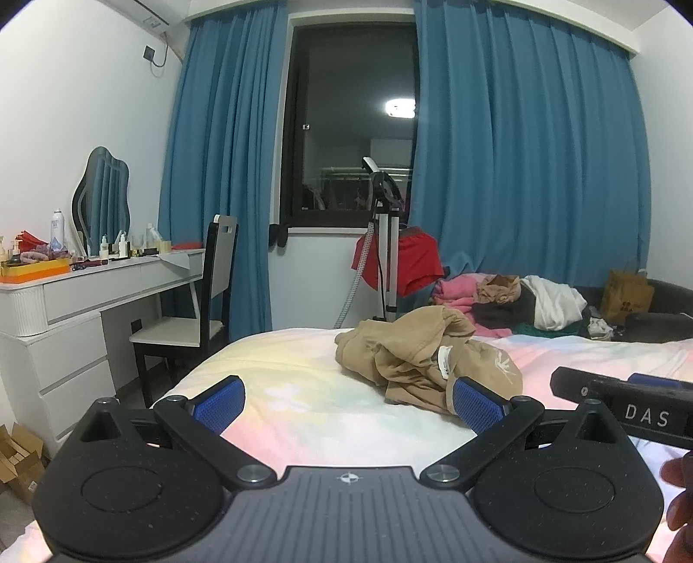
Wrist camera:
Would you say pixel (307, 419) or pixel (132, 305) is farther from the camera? Pixel (132, 305).
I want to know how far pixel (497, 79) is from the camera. 1.31 m.
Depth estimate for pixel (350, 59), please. 1.59 m.
